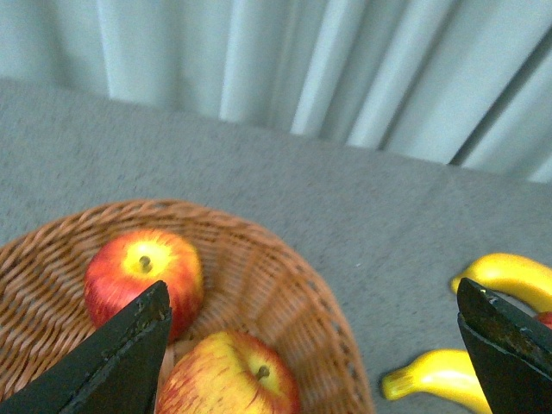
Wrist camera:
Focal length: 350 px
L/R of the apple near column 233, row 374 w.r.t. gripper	left
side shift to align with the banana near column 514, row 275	right: 226 millimetres
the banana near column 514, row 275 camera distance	337 millimetres
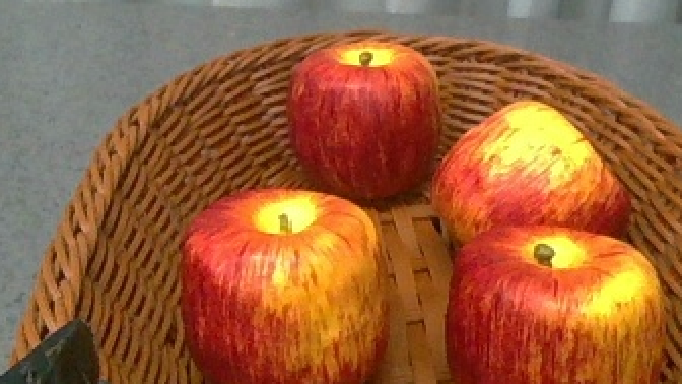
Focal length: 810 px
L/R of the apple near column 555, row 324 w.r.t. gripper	right
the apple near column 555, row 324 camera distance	227 millimetres
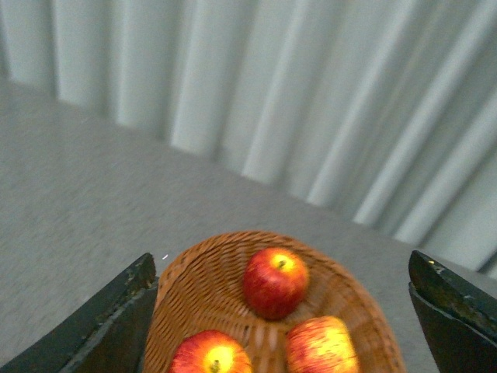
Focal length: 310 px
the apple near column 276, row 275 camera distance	317 millimetres
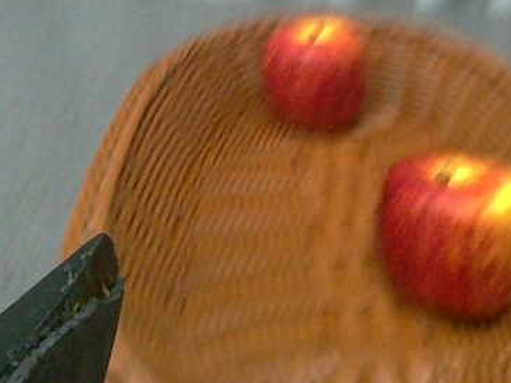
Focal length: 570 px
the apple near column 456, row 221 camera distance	225 millimetres
